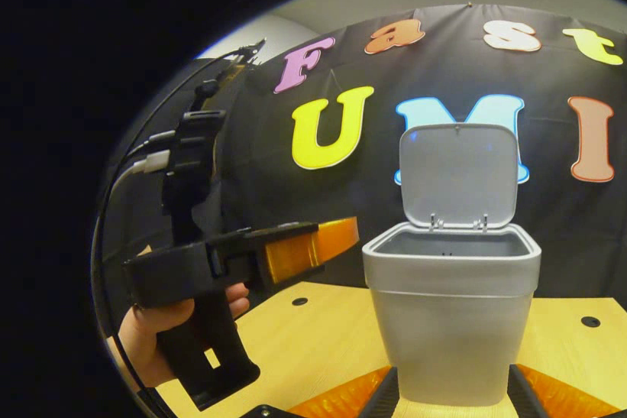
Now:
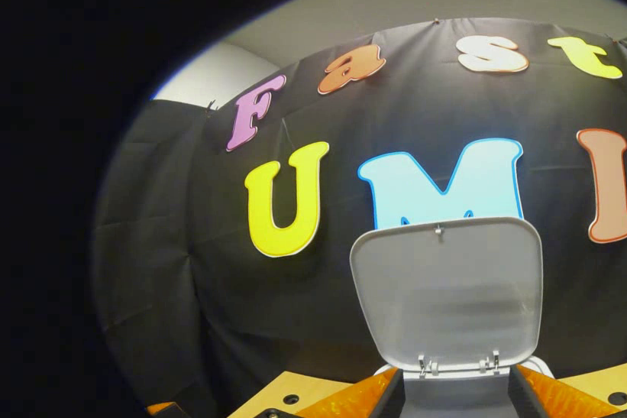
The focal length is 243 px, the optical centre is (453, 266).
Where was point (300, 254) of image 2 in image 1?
[337, 165]
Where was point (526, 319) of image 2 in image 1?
[509, 194]
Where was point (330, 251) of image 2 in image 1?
[363, 165]
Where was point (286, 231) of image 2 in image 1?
[327, 149]
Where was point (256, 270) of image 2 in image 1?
[289, 184]
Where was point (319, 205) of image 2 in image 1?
[360, 130]
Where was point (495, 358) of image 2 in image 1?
[484, 220]
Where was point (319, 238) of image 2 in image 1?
[356, 154]
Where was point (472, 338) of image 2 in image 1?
[470, 205]
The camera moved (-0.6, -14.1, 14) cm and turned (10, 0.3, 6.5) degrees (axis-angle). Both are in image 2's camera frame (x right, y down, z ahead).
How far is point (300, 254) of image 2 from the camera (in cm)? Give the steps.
In image 1: (337, 165)
Lens distortion: too large to triangulate
Estimated depth ≈ 49.4 cm
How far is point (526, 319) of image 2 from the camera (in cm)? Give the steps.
In image 1: (509, 194)
Lens distortion: too large to triangulate
Estimated depth ≈ 24.2 cm
